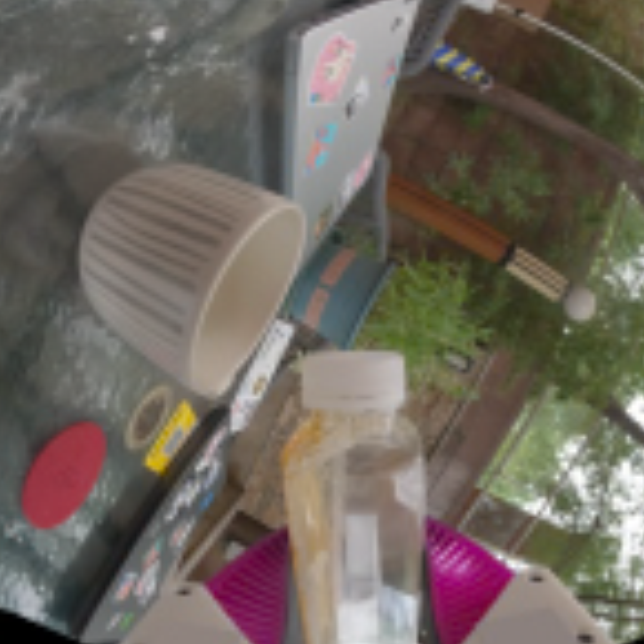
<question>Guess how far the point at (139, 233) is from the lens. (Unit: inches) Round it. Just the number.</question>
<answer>6</answer>
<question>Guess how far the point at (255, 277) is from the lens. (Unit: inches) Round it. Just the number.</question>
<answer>8</answer>
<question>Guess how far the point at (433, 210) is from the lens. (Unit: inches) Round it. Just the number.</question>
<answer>94</answer>
